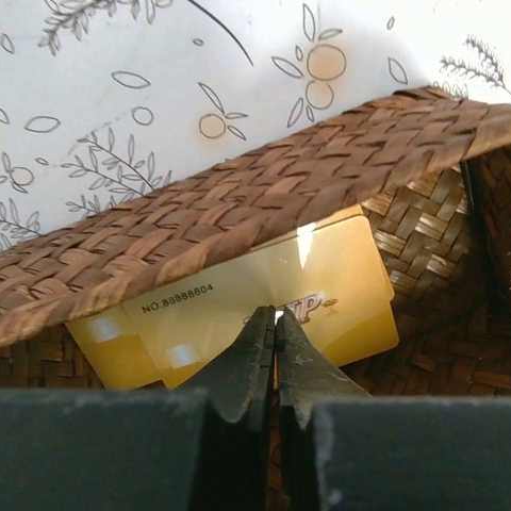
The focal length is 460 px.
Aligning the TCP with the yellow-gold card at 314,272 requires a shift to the right.
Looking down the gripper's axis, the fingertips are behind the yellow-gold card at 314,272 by 1.2 centimeters.
